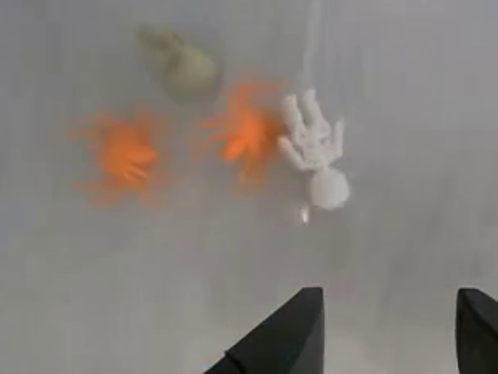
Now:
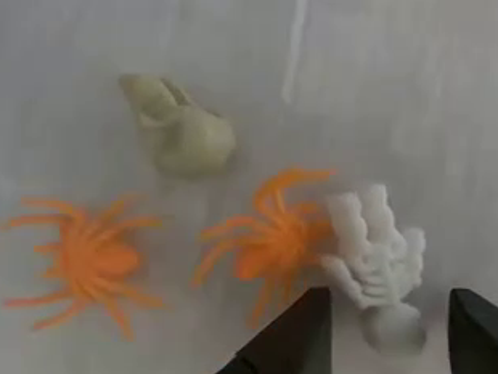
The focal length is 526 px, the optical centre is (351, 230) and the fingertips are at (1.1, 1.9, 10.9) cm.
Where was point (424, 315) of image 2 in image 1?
[355, 183]
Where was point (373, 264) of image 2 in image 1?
[307, 140]
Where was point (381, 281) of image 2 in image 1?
[313, 152]
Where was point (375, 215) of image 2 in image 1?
[308, 108]
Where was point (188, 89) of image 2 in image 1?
[183, 33]
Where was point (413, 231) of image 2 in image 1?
[338, 123]
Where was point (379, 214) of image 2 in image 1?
[311, 107]
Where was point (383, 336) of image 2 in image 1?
[320, 189]
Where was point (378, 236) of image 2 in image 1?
[311, 122]
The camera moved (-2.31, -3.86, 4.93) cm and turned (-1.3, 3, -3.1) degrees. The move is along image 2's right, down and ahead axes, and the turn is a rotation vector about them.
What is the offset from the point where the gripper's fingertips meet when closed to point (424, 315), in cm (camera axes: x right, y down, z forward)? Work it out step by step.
Match in image 1: (355, 183)
Lens distortion: small
Without the rotation = (355, 183) rotated by (1.3, -3, 3.1) degrees = (330, 170)
Disparity in y = 170 - 315 = -145 px
Pixels from centre = 170 - 230 = -60 px
Depth = (focal length * move down - pixels from centre * move ahead) / disparity = (526 * (-3.86) - (-60) * 4.93) / (-145) = (-2030.36 - (-295.8)) / (-145) = -1734.56 / (-145) = 12.0 cm
Right of the camera = (x - centre x) * depth / focal length = (424 - 351) * 12.0 / 526 = 1.7 cm
Down from the camera = (y - centre y) * depth / focal length = (315 - 230) * 12.0 / 526 = 1.9 cm
From the fingertips = (right, down, depth) - fingertips = (1.7, 1.9, 12.0) - (1.1, 1.9, 10.9) = (0.6, 0.0, 1.1) cm
Is that point where the fingertips would close? maybe
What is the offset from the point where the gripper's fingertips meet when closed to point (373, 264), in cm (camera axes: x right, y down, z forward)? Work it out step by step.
Match in image 1: (307, 140)
Lens distortion: small
Without the rotation = (307, 140) rotated by (1.3, -3, 3.1) degrees = (284, 124)
Disparity in y = 124 - 264 = -140 px
Pixels from centre = 124 - 230 = -106 px
Depth = (focal length * move down - pixels from centre * move ahead) / disparity = (526 * (-3.86) - (-106) * 4.93) / (-140) = (-2030.36 - (-522.58)) / (-140) = -1507.78 / (-140) = 10.8 cm
Right of the camera = (x - centre x) * depth / focal length = (373 - 351) * 10.8 / 526 = 0.5 cm
Down from the camera = (y - centre y) * depth / focal length = (264 - 230) * 10.8 / 526 = 0.7 cm
From the fingertips = (right, down, depth) - fingertips = (0.5, 0.7, 10.8) - (1.1, 1.9, 10.9) = (-0.6, -1.2, -0.1) cm
Is that point where the fingertips would close? maybe
